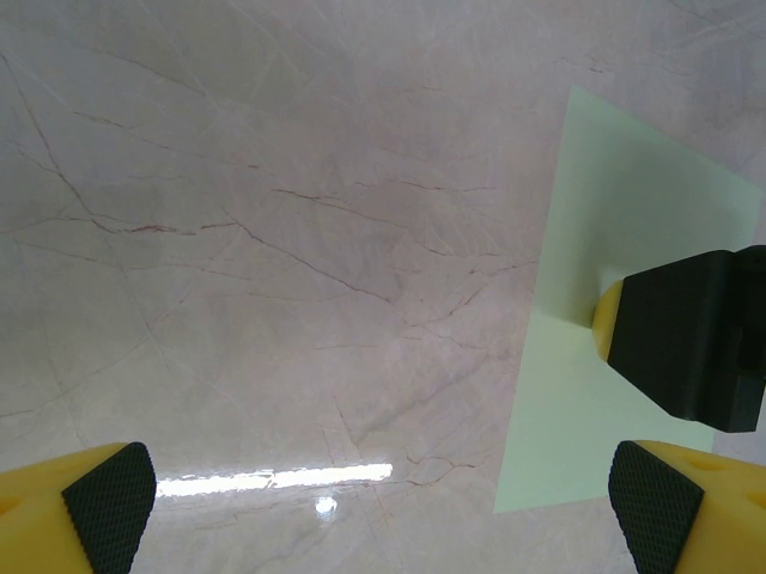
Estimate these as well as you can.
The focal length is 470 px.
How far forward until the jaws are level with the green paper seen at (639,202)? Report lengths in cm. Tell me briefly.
It's 16.0 cm.
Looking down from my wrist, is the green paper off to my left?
No
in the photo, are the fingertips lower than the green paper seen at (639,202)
Yes.
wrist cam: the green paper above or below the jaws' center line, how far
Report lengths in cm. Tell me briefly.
Estimate: 0.9 cm up.
